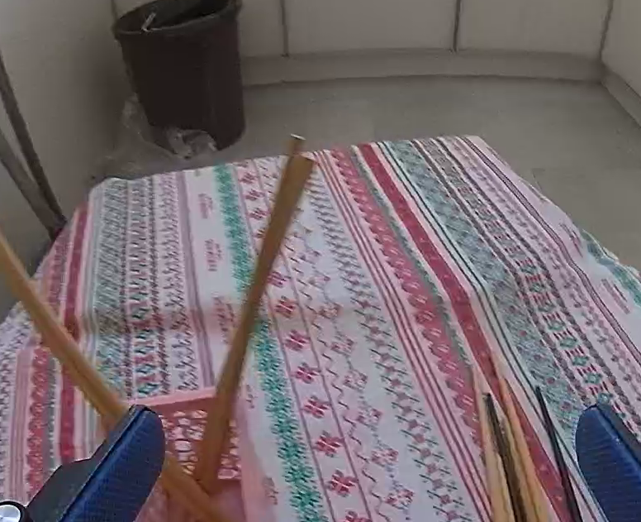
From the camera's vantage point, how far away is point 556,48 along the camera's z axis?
3.639 feet

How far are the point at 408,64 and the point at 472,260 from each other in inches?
35.65

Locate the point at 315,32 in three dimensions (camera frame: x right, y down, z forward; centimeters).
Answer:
(-1.9, -52.7, 110.0)

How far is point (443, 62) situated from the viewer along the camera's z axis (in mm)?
1157

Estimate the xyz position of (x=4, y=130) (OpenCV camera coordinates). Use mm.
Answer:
(-440, -179, 590)

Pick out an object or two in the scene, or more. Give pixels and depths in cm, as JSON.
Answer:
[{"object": "dark bin", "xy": [184, 61], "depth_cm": 85.3}, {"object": "patterned tablecloth", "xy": [399, 309], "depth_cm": 37.4}]

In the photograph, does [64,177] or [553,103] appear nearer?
[64,177]

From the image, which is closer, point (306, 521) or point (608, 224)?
point (306, 521)

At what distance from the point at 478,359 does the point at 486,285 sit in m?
0.061

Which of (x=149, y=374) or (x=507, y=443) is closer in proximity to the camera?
(x=507, y=443)

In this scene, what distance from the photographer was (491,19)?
3.493 ft

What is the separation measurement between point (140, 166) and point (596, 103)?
1.075 meters

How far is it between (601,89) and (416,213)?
3.376 ft

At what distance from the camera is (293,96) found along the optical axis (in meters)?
1.175

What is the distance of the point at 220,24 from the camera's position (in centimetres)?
83.9

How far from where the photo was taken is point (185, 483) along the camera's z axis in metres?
0.232

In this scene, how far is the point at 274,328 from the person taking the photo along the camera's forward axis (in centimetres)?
38.0

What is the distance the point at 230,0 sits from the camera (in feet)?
3.013
